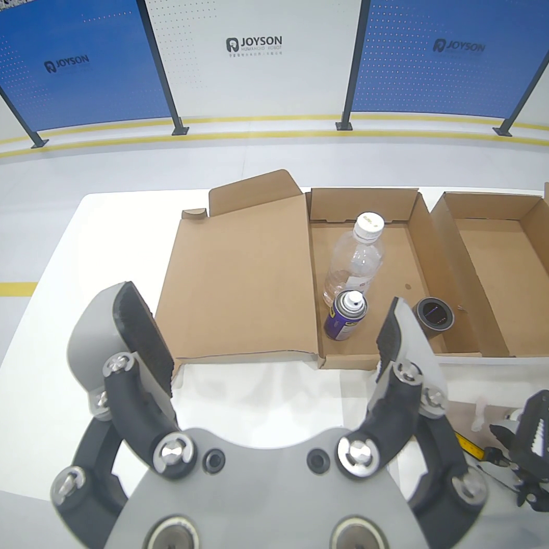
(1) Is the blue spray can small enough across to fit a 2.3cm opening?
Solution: No.
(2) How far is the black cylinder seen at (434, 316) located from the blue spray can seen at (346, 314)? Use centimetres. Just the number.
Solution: 14.3
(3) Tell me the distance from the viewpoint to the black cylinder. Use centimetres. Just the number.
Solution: 35.0
